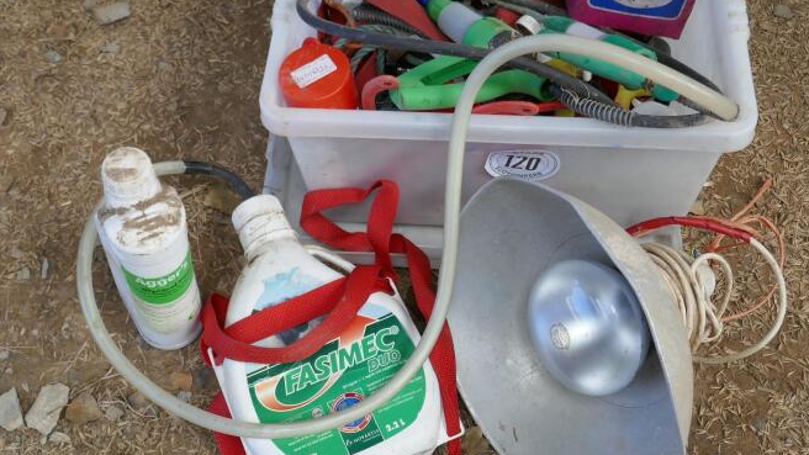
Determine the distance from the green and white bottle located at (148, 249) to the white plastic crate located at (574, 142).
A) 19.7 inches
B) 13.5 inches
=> B)
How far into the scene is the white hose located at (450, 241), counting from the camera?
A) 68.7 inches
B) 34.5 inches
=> B)
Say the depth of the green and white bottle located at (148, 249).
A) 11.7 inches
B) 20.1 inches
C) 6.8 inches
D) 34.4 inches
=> D)
